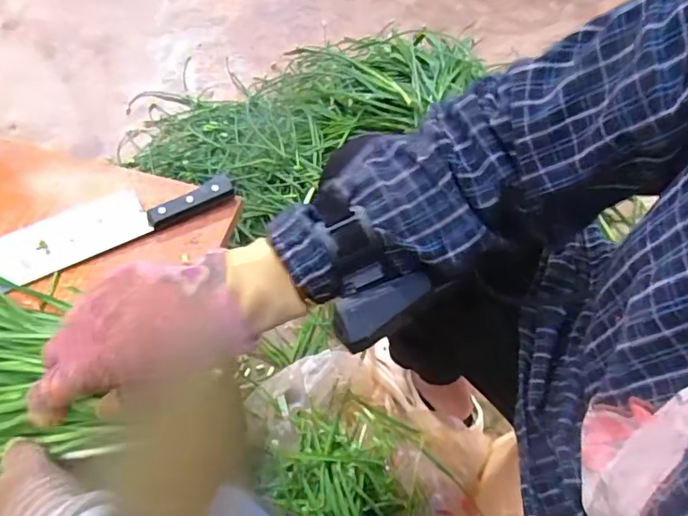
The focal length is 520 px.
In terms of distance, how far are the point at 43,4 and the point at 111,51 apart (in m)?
0.344

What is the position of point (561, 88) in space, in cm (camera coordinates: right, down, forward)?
(12.0, -9.3, 28.8)

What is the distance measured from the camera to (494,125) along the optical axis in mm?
327

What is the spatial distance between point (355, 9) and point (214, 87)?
0.476 m

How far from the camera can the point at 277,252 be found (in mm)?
331

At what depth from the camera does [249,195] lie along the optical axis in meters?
0.886

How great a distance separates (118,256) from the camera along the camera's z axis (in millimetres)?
553

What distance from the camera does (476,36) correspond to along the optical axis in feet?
4.407

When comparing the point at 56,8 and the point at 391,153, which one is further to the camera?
the point at 56,8

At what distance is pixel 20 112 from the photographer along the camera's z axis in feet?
3.375

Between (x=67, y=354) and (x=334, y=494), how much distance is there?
42.9 centimetres

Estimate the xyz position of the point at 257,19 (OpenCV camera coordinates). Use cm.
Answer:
(-22.1, -60.7, 131.6)

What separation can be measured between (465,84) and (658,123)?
2.076 ft

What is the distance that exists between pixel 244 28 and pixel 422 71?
0.601 meters

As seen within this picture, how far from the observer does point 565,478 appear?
349 millimetres

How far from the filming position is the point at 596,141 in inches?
10.87

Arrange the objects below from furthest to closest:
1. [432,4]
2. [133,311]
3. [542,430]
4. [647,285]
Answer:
[432,4] → [542,430] → [133,311] → [647,285]

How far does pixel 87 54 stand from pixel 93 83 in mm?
151

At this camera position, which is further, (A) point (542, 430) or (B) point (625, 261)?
(A) point (542, 430)

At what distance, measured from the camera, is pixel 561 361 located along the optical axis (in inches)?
16.82

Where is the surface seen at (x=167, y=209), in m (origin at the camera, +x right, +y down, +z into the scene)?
(-0.198, -0.054, 0.577)

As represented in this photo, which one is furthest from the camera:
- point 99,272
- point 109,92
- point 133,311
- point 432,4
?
point 432,4

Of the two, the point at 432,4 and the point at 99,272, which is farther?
the point at 432,4
